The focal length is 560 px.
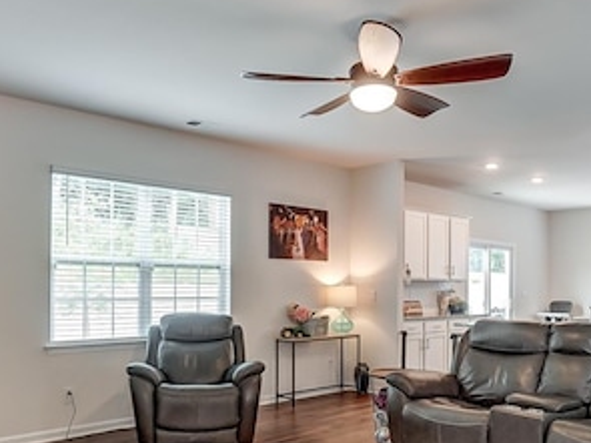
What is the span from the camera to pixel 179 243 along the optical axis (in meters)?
5.32

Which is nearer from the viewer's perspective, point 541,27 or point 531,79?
point 541,27

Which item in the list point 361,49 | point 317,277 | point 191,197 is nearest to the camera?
point 361,49

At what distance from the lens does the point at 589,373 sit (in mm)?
3529

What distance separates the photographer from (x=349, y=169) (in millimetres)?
6994

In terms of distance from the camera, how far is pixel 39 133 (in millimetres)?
4597

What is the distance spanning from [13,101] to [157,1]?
2113 mm

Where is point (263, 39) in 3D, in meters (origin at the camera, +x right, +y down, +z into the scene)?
(-0.19, -1.03, 3.41)

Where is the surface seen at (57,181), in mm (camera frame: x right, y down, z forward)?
(-1954, -301, 4674)

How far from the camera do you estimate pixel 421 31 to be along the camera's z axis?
3.32m

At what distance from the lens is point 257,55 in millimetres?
3633

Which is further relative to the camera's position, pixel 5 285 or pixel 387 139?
pixel 387 139

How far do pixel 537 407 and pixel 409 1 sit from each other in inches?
94.6

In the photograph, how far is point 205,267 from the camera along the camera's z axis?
18.0 feet

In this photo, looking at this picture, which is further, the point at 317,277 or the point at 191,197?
the point at 317,277

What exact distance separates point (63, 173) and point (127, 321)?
136 cm

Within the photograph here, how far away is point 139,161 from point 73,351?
1759 mm

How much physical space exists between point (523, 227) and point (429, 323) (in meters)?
3.73

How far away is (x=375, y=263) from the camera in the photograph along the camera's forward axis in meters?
6.57

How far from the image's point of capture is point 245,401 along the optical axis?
414 centimetres

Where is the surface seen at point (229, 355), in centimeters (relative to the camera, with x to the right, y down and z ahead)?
(-57, 117, 469)

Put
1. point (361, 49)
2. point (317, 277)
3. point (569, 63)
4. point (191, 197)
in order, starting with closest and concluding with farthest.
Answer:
point (361, 49) → point (569, 63) → point (191, 197) → point (317, 277)

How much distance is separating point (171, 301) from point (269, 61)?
99.1 inches
